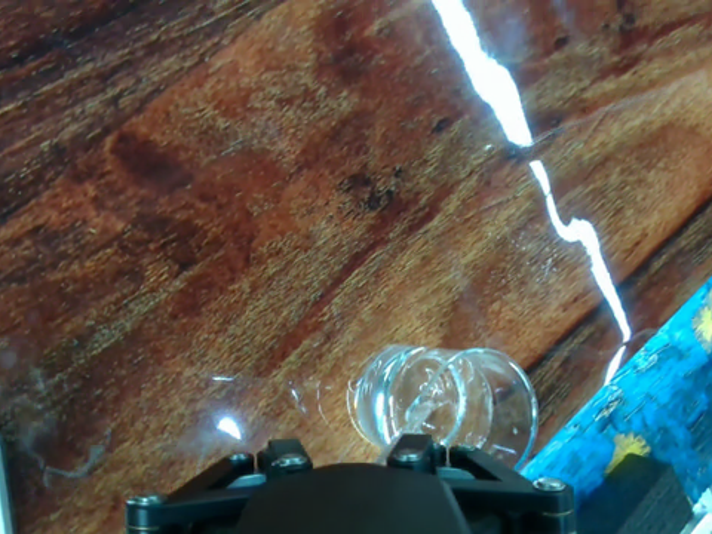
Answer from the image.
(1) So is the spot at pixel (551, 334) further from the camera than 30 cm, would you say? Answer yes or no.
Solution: yes
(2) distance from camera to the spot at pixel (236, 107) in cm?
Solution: 47 cm
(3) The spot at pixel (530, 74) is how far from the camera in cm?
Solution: 58 cm
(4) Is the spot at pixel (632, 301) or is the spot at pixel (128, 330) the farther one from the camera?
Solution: the spot at pixel (632, 301)
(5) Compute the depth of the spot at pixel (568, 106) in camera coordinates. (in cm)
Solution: 60 cm
